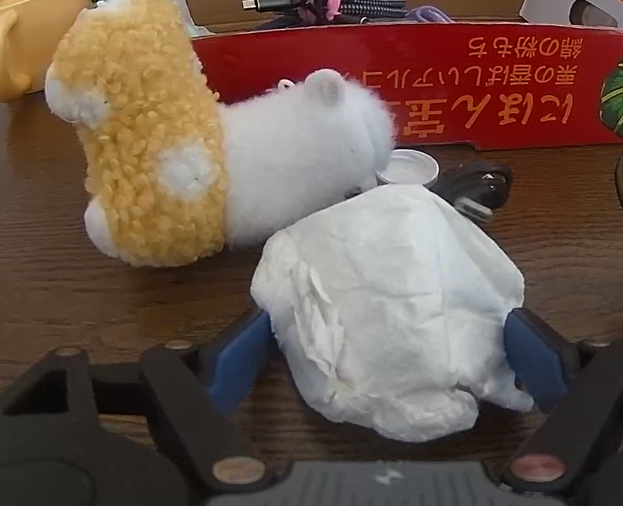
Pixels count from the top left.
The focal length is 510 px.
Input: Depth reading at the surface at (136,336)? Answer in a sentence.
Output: Along the camera's viewing axis, the surface at (136,336) is 17.8 cm out.
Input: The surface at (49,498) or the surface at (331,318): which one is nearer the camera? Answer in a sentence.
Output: In the depth comparison of the surface at (49,498) and the surface at (331,318), the closer one is the surface at (49,498).
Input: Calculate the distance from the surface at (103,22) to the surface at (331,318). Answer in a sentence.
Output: The straight-line distance between the surface at (103,22) and the surface at (331,318) is 12.2 cm.
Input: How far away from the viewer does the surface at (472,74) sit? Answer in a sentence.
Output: The distance from the camera to the surface at (472,74) is 21.4 cm.
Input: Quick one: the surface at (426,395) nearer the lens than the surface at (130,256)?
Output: yes
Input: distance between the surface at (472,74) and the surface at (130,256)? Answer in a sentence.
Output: The 3D distance between the surface at (472,74) and the surface at (130,256) comes to 16.5 cm.
